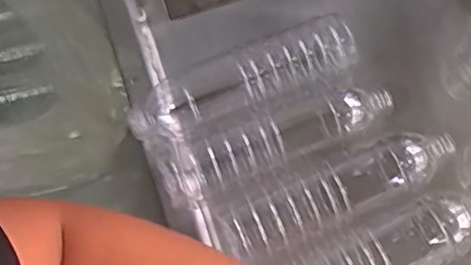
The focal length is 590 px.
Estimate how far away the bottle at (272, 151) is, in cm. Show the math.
Edges: (163, 188), (387, 90)
Actual size ≈ 21.6 cm
Size in pixels = √((387 − 163)² + (188 − 90)²) = 244 px
Distance from the camera = focal length × actual size / size in pixels = 590 × 21.6 / 244 = 52.2 cm
